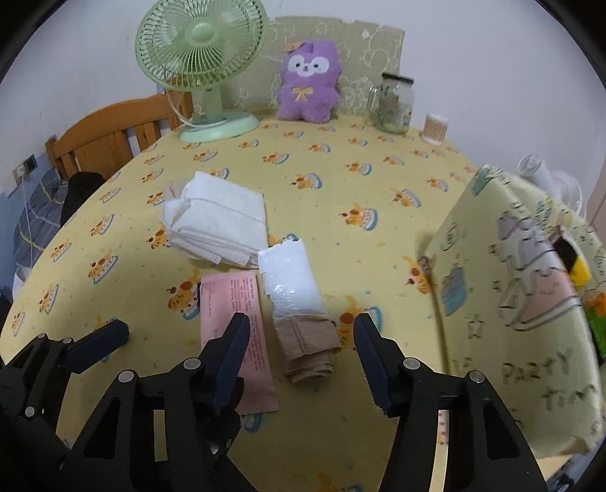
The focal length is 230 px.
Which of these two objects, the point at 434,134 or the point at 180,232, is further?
the point at 434,134

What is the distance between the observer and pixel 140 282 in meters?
0.158

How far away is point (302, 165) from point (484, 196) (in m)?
0.237

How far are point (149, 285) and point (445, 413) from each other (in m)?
0.229

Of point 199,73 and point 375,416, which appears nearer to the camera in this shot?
point 375,416

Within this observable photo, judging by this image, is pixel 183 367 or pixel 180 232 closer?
pixel 183 367

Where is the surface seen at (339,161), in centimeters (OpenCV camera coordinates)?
(5.4, -13.9, 30.5)

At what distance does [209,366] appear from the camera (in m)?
0.074

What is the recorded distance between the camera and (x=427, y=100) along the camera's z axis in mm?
437

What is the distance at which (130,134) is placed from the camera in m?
0.563

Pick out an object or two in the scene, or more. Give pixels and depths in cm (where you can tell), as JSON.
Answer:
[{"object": "cotton swab tub", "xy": [434, 129], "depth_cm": 40.1}, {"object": "green fan", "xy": [205, 68]}, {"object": "folded white cloth", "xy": [220, 223], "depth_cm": 14.6}, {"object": "yellow fabric bag", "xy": [523, 303]}, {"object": "folded tan stocking", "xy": [311, 352], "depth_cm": 11.5}, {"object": "pink paper", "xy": [225, 302], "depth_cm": 14.2}]

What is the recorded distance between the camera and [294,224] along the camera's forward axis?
20.8 centimetres

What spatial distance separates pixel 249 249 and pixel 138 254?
118mm

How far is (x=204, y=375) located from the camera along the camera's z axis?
0.070m

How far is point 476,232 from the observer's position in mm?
104

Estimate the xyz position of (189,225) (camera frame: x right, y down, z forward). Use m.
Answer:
(-0.070, -0.022, 0.135)

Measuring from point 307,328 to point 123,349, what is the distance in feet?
0.428

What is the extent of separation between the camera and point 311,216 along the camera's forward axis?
0.217 metres
